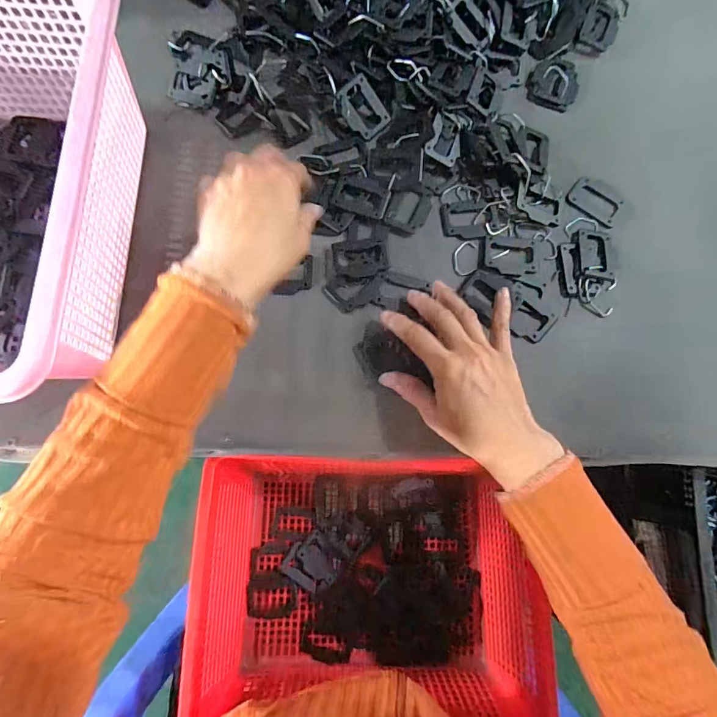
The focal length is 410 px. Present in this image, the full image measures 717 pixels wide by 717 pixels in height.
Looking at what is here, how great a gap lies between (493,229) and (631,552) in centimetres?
28.0

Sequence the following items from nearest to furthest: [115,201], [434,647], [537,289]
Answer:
1. [115,201]
2. [537,289]
3. [434,647]

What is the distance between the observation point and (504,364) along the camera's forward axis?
1.037 ft

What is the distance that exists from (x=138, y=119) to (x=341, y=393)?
1.033 feet

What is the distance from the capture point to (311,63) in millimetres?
407

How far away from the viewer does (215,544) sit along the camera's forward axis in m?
0.370

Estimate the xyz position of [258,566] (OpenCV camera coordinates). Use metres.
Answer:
(-0.107, 0.222, 0.442)

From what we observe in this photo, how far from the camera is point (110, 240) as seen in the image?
13.08 inches

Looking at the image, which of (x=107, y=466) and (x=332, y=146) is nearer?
(x=107, y=466)

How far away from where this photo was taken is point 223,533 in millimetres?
384

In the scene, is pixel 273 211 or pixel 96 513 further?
pixel 273 211

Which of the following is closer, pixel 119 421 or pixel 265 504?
pixel 119 421

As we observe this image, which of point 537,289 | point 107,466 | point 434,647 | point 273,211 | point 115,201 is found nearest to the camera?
point 107,466

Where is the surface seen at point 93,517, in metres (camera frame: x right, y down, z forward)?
(-0.143, 0.086, 0.223)

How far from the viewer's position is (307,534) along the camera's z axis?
450 mm

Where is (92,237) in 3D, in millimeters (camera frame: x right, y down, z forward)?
(-193, -88, 300)

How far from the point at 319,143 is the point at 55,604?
40.1 cm

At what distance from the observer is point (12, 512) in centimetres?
21.6

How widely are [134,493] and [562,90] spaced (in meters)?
0.516

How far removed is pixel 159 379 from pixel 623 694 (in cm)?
33.6

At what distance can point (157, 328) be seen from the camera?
9.12 inches

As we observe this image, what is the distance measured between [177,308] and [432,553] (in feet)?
1.220

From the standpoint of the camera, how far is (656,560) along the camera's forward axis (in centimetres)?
46.5
